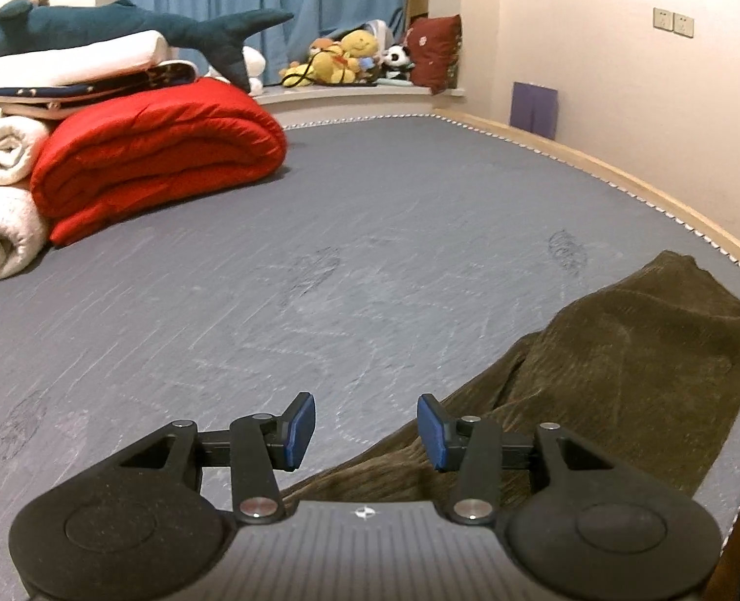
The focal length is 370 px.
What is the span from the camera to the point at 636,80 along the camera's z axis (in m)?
0.91

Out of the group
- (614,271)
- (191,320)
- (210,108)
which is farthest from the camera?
(210,108)

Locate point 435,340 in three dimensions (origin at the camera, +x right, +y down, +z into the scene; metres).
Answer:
(0.067, 0.041, 0.369)

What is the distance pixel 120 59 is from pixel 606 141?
5.257 feet

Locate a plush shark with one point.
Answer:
[133,25]

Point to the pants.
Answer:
(622,368)

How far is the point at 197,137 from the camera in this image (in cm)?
59.7

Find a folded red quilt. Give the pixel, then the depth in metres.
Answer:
[158,148], 0.564 metres

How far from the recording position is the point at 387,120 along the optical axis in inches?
53.18

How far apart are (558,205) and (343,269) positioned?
20.63 inches

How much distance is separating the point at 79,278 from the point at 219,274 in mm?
282

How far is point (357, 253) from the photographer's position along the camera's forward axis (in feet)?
1.67

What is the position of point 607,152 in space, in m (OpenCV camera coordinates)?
(0.954, -0.609, 1.154)

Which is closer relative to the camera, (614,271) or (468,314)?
(468,314)

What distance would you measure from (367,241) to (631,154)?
4.078 feet

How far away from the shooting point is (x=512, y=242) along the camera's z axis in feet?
1.79

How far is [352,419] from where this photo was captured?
0.29 meters

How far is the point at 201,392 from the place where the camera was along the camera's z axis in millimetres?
306

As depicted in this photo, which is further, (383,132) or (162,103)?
(383,132)

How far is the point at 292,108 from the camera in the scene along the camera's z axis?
118.6 centimetres
